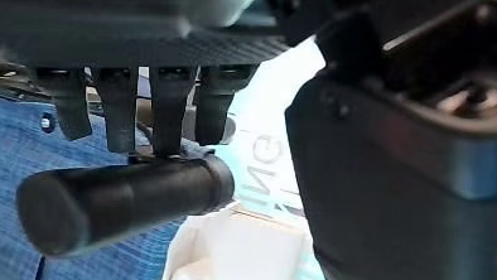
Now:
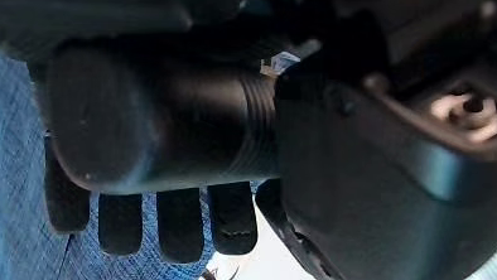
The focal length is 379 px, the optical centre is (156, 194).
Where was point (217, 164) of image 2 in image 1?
moved
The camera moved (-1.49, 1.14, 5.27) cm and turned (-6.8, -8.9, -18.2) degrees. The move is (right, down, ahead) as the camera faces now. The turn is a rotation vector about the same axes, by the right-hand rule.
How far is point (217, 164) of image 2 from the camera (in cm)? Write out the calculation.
Same point in image 1: it moved, so can't triangulate
Depth by eye: about 7.8 cm
